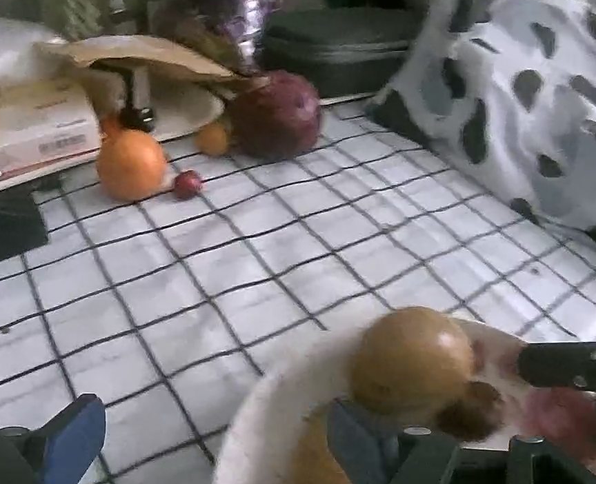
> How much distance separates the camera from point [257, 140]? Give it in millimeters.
411 mm
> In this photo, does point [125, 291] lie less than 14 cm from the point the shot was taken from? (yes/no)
no
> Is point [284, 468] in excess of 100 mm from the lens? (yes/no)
yes
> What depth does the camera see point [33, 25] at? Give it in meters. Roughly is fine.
0.46 m
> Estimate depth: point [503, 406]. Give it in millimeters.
248 mm
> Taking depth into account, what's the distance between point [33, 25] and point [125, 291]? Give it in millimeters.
360 mm
